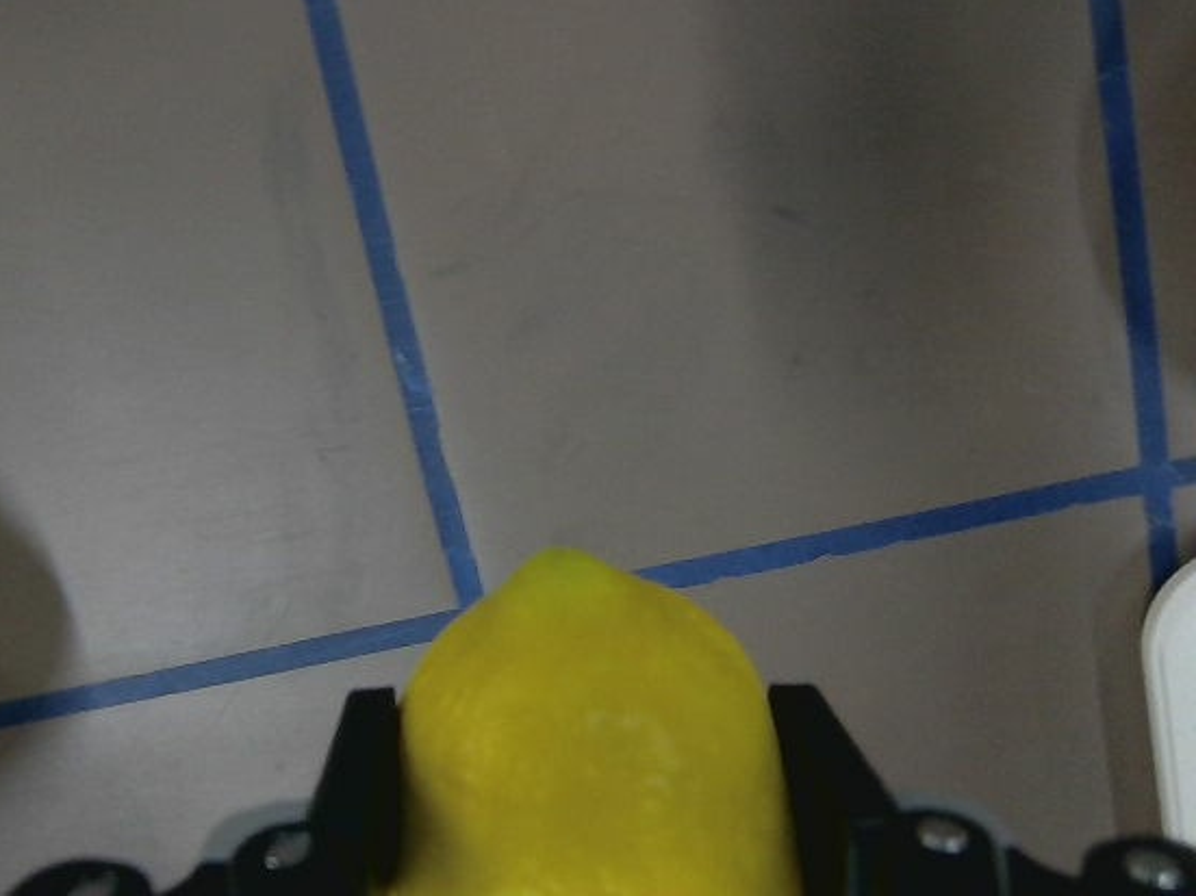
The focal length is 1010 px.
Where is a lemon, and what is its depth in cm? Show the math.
Position in the image: (591, 738)
Endpoints: (402, 722), (771, 722)
Size in the image = 771 − 402 = 369 px
True size ≈ 5.2 cm
Distance = focal length × true size / size in the image = 1010 × 5.2 / 369 = 14.2 cm
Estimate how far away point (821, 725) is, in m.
0.139
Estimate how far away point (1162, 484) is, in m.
0.341
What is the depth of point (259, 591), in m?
0.348
